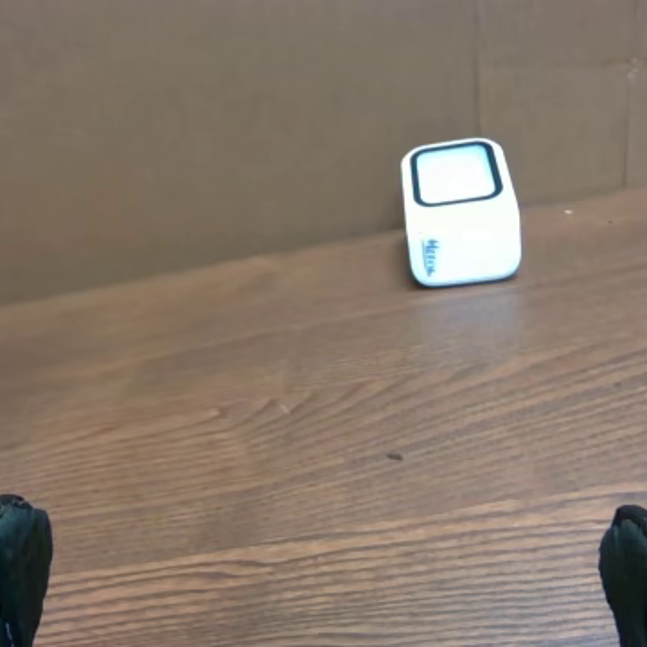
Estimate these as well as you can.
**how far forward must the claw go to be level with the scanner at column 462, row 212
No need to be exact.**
The scanner at column 462, row 212 is 15 inches ahead.

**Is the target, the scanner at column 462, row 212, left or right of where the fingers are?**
I'm going with right.

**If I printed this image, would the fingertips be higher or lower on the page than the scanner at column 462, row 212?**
In the image, the fingertips appear lower than the scanner at column 462, row 212.

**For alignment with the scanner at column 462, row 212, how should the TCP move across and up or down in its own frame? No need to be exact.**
You'd move 4 inches to the right and 2 inches down.

